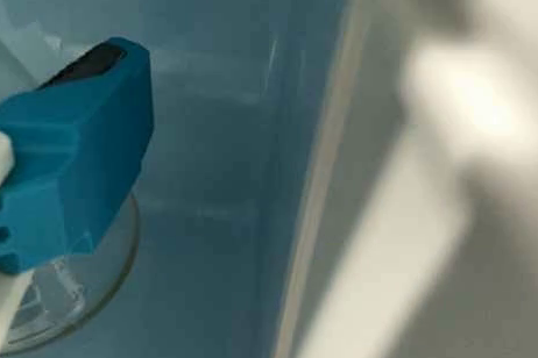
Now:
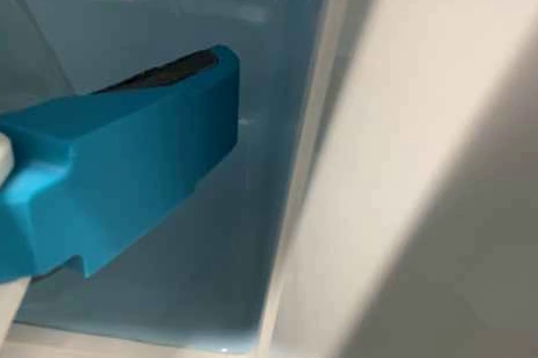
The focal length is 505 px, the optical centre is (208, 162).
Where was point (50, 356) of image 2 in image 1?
out of view
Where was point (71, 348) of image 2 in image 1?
out of view
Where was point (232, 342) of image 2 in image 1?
out of view
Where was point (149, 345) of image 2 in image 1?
out of view
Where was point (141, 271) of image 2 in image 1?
out of view
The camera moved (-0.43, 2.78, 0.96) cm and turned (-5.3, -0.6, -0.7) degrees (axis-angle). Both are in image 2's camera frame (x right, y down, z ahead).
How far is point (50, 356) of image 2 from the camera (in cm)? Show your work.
Match in image 1: out of view, so can't triangulate
Estimated depth: about 16.1 cm
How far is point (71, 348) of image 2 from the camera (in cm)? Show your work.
Match in image 1: out of view, so can't triangulate
Estimated depth: about 16.3 cm
